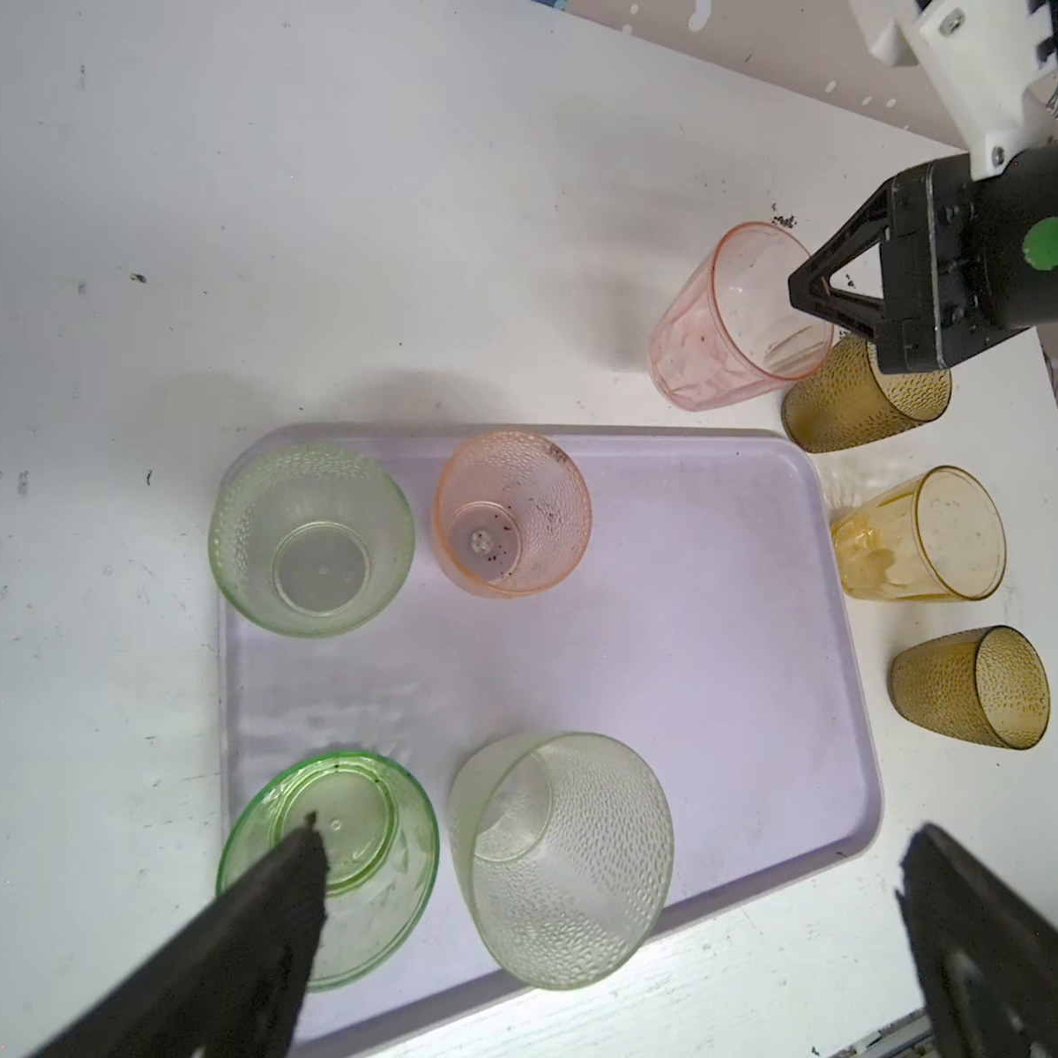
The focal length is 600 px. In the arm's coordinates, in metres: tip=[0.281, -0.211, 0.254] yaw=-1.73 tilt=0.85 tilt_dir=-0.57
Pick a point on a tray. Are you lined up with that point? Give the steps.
Tray: at (689, 651)
Where the gripper would land, going straight down: (409, 755)
Offset right in the image ≈ 0.166 m
Offset up in the image ≈ 0.053 m
Image right, in the arm's axes = (cos(yaw), sin(yaw)) = (cos(-1.73), sin(-1.73)) = (-0.159, -0.987)
Image up, in the arm's axes = (-sin(yaw), cos(yaw)) = (0.987, -0.159)
Move = offset right × image right + offset up × image up = 0.166 × (-0.159, -0.987) + 0.053 × (0.987, -0.159) = (0.026, -0.172) m
Target = tip + move = (0.281, -0.211) + (0.026, -0.172) = (0.307, -0.383) m
Length of the move = √(0.026² + (-0.172)²) = 0.174 m
Lined up (within 0.02 m)? 0.174 ≥ 0.02, so no
